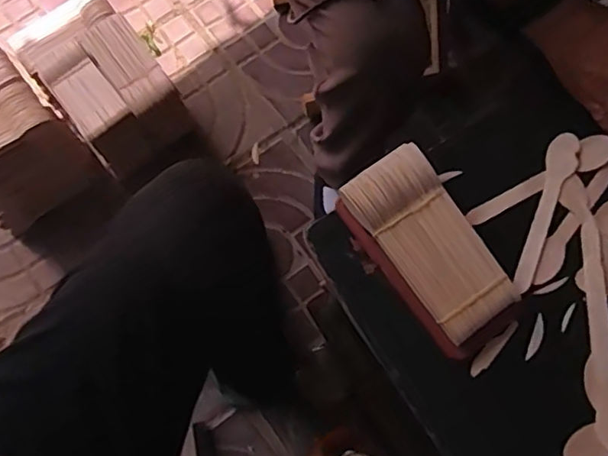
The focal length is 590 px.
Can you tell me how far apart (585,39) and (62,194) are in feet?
2.622

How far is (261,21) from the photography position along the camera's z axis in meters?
1.083

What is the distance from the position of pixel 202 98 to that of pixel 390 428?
65.0 cm

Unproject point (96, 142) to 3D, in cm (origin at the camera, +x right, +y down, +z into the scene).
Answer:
(-29.7, -12.3, 85.6)

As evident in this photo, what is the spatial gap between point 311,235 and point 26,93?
0.520 metres

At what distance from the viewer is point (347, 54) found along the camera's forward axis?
0.649 meters

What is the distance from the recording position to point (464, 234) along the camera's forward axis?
0.489 metres

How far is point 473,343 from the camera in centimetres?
48.0

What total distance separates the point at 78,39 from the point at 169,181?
0.502 meters

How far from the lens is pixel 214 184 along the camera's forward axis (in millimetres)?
534

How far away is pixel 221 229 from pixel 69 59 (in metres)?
0.494

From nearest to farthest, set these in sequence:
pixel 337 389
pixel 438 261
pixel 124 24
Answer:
pixel 438 261 → pixel 337 389 → pixel 124 24

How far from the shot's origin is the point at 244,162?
100.9 cm

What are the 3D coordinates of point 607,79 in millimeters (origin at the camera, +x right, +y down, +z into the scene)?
(271, -132, 516)

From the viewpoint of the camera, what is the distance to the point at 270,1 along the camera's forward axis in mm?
1099

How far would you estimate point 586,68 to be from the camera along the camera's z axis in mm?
520

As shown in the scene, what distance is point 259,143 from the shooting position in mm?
1013

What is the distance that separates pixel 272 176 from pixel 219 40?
0.288m

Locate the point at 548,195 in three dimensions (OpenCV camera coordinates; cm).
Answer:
(21.9, -3.0, 52.3)

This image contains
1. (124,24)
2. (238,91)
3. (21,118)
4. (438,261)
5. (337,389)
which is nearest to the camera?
(438,261)

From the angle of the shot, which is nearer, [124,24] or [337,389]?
[337,389]

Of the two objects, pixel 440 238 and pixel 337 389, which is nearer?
pixel 440 238

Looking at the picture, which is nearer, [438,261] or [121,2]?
[438,261]
